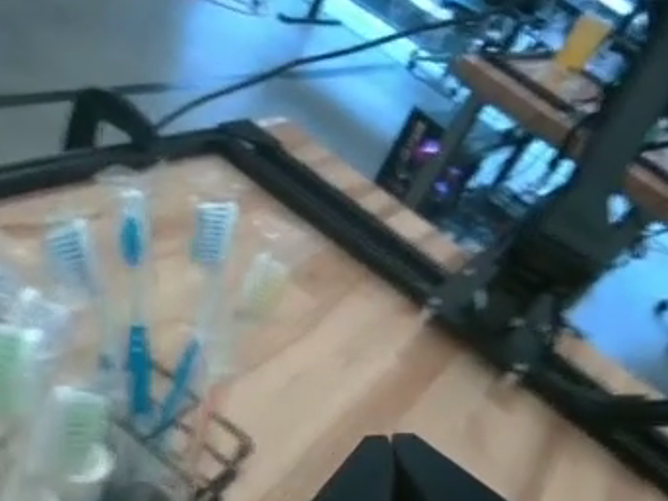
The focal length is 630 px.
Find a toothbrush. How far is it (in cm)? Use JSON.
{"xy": [214, 212], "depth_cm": 27.7}
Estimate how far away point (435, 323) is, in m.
0.66
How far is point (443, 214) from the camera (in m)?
2.49
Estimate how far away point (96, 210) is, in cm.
54.9
